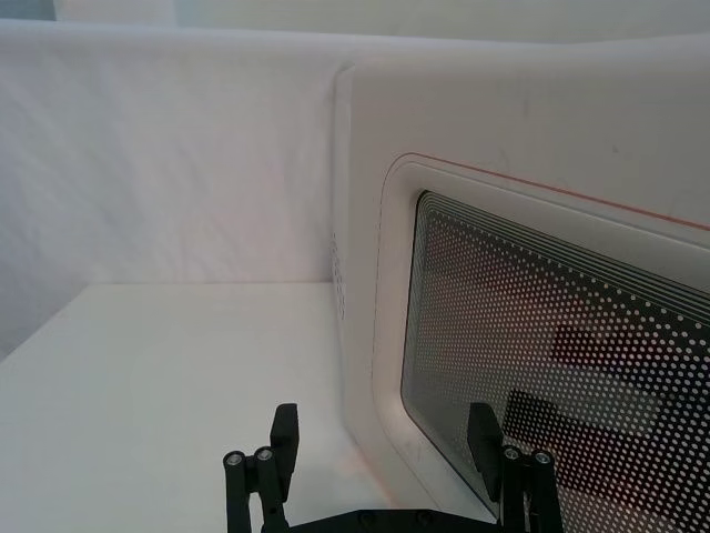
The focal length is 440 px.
the surface at (120, 200) observed depth: 20.3 inches
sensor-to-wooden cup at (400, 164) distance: No wooden cup in this image
the white wall at (168, 146) observed depth: 19.5 inches
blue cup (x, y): Blue cup not found
